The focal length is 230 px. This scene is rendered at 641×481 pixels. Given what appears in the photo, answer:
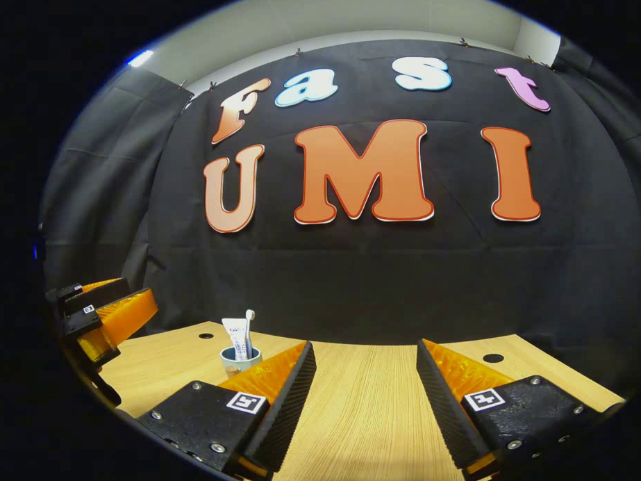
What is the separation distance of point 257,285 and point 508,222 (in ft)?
2.286

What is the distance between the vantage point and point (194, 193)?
75.8 cm

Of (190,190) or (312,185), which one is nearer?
(312,185)

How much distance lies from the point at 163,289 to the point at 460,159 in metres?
1.063

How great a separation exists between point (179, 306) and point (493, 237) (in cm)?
104.5

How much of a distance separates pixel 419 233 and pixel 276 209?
1.216ft

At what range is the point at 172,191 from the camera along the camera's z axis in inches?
28.87

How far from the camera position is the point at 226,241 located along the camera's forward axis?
0.659 meters

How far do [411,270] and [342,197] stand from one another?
257 mm

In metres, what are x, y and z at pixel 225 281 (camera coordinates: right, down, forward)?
(-0.303, 0.136, 0.666)

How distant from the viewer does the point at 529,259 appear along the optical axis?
0.401 meters

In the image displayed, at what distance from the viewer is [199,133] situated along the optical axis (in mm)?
774

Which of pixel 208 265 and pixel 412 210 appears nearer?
pixel 412 210

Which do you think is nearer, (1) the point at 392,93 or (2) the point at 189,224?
(1) the point at 392,93

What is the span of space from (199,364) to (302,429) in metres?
0.332

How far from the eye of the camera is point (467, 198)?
45.5 cm

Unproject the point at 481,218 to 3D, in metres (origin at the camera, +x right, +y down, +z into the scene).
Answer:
(0.376, -0.071, 0.446)

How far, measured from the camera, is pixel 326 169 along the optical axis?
0.556 m

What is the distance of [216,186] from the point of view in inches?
26.77

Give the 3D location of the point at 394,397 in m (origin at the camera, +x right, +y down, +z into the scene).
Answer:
(0.109, 0.282, 0.269)

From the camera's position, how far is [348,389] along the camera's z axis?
313 millimetres
